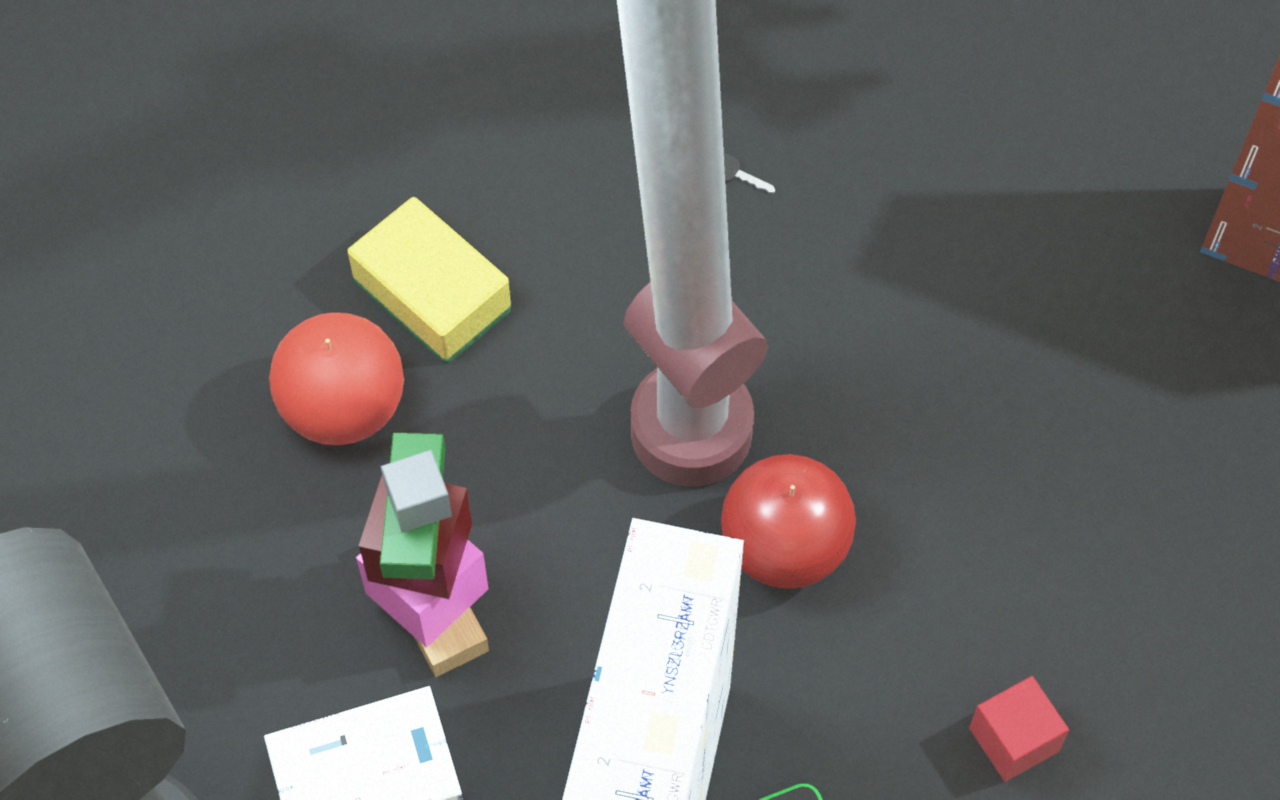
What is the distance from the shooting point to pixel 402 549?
127.6 centimetres

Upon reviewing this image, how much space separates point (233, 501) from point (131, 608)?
0.303ft

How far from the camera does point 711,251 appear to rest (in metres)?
1.229

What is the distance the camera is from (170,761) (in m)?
1.090

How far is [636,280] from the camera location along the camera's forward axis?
4.999ft

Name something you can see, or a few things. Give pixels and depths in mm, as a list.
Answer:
- block (416, 491): 1260 mm
- sponge (430, 280): 1477 mm

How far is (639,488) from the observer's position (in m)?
1.451

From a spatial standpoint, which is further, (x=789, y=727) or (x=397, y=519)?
(x=789, y=727)

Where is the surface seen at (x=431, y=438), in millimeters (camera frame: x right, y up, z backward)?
(-119, -22, -1309)

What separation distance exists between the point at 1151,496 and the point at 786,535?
253 mm

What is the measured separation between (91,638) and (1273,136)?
778 mm

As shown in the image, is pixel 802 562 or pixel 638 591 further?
pixel 802 562

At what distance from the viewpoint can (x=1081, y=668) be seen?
1.394 m

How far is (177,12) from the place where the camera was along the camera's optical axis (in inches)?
64.13

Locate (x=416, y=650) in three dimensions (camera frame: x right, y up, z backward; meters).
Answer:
(-0.136, -0.153, -1.400)

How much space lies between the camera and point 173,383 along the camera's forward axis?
1487 mm

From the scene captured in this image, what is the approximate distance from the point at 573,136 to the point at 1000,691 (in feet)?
1.588

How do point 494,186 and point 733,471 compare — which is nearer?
point 733,471
